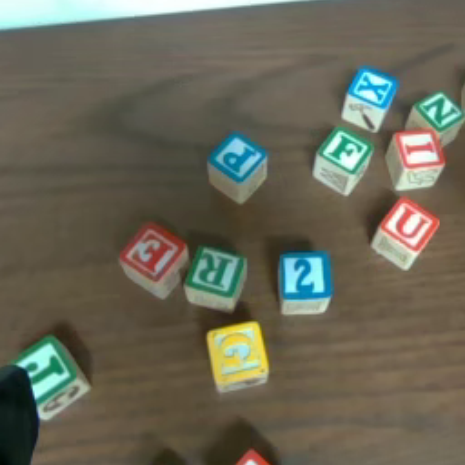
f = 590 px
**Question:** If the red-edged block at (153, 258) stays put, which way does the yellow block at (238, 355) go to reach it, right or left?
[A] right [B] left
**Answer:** B

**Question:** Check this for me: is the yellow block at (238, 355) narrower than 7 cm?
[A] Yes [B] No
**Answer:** A

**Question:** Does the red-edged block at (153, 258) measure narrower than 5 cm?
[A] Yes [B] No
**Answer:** A

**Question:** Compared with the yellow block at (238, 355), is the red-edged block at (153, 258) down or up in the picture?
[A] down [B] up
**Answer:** B

